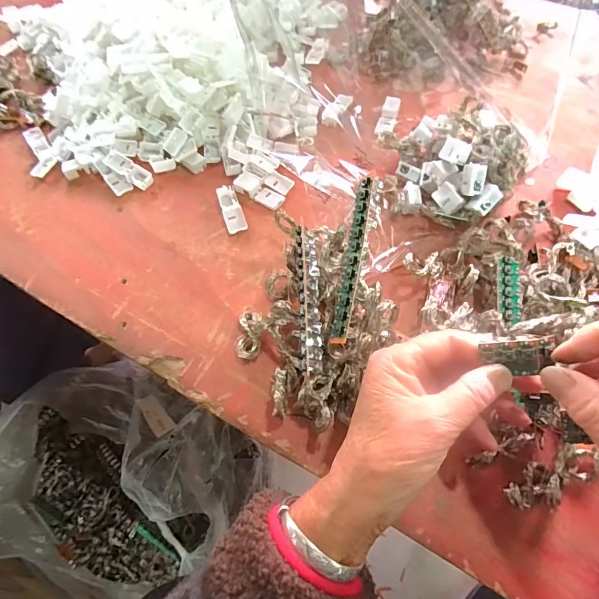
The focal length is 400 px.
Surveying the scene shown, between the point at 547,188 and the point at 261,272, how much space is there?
0.974ft

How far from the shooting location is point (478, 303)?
343 mm

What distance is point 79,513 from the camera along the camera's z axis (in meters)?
0.708

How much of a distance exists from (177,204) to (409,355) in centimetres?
31.2

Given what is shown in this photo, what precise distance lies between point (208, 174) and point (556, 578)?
458 mm

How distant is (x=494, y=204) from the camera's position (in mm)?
349

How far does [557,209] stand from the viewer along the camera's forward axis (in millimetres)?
395

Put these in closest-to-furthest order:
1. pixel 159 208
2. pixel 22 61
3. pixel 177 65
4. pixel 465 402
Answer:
pixel 465 402
pixel 159 208
pixel 177 65
pixel 22 61

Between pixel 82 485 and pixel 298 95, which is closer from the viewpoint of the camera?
pixel 298 95

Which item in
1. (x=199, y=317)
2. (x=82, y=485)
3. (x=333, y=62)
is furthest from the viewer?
(x=82, y=485)

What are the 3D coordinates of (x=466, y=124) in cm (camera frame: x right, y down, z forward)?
(16.0, -16.7, 38.2)

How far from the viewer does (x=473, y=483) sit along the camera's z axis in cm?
27.9

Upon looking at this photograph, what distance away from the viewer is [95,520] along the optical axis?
2.199ft

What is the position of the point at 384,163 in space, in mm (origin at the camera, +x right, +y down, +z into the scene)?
(94, -151, 447)

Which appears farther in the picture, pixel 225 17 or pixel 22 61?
pixel 22 61

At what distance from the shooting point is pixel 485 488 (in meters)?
0.277

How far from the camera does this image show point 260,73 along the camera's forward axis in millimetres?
476

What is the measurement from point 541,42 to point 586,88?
11.3cm

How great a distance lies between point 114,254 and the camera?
1.332 feet

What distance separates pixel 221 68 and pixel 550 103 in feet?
1.245

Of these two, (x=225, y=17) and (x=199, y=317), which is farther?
(x=225, y=17)

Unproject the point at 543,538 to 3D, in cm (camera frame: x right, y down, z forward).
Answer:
(16.1, 15.7, 26.2)

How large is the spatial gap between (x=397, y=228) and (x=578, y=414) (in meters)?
0.244
